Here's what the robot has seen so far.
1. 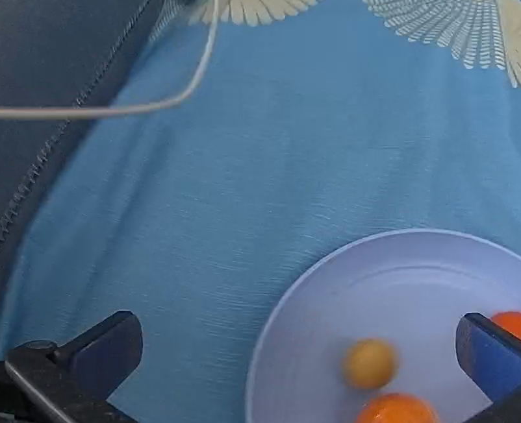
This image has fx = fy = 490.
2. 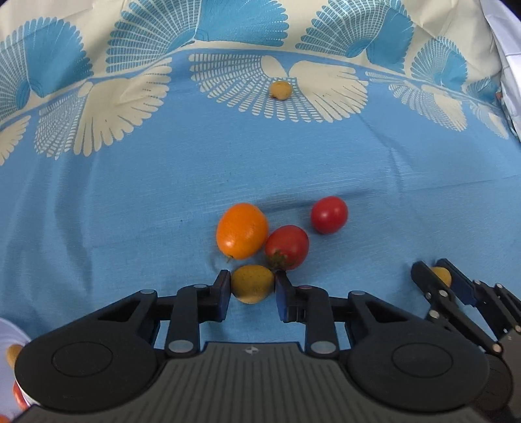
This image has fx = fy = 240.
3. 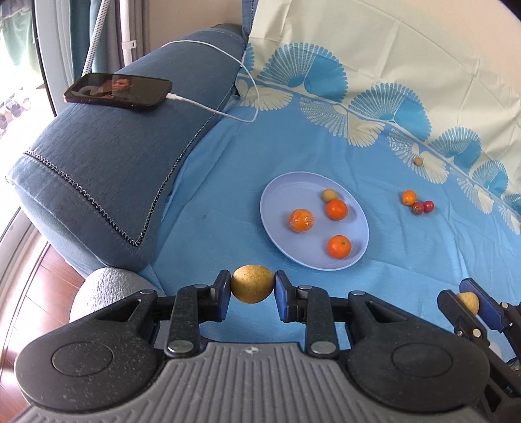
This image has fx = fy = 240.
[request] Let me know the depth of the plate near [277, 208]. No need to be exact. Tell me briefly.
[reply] Somewhere near 39 centimetres.
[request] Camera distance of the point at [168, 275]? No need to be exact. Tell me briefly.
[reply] Roughly 31 centimetres from the viewpoint.
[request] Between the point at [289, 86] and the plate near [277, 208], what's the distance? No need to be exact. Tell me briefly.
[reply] Close to 44 centimetres.
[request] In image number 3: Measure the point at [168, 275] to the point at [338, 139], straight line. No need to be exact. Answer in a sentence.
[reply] The distance is about 49 centimetres.
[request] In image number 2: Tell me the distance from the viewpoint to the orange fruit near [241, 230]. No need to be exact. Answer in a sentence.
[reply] It's 16 centimetres away.
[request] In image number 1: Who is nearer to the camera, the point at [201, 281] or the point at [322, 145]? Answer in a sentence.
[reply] That would be the point at [201, 281].
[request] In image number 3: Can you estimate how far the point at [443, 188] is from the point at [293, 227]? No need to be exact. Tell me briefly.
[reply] About 54 centimetres, straight-line.
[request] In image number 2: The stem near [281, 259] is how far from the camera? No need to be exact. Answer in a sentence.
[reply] That's 16 centimetres.
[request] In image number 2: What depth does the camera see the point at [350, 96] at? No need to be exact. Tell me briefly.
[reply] About 29 centimetres from the camera.
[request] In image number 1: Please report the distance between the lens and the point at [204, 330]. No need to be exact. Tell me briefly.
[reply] Estimated at 25 centimetres.
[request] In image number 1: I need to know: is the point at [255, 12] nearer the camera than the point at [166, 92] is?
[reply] No.
